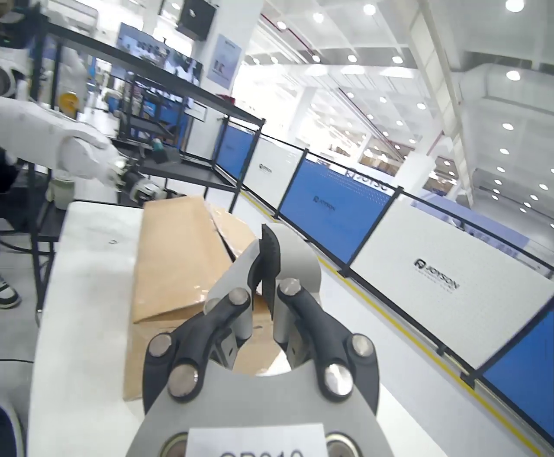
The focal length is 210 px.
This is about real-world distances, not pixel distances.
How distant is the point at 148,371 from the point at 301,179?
330.5cm

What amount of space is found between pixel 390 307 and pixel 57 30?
286.8 centimetres

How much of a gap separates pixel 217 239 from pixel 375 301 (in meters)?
2.36

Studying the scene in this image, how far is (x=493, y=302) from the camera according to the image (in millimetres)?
1580

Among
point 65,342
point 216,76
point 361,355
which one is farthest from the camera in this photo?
point 216,76

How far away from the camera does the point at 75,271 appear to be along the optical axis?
1.335 feet

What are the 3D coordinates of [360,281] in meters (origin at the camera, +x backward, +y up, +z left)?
(-2.450, -0.581, -1.100)

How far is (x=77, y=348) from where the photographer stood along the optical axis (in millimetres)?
306

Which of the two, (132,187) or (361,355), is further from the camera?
(132,187)

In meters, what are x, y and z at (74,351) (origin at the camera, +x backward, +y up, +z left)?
(-0.301, -0.174, 0.284)

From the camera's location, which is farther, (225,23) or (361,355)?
(225,23)

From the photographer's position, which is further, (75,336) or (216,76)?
(216,76)

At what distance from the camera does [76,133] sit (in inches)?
16.26

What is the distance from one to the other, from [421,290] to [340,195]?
1.38 m

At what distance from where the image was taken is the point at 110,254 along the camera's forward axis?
0.48 metres

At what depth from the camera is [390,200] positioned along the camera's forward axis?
2.27m

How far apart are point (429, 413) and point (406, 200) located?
1.99 meters

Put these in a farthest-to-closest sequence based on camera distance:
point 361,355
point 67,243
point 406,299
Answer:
point 406,299, point 67,243, point 361,355

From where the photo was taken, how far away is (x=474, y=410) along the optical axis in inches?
54.10

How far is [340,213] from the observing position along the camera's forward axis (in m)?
2.71

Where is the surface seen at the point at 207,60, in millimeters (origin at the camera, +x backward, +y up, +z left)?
(-3353, 2913, 1006)

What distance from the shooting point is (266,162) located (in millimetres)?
3647

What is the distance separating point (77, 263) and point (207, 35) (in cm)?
438.1
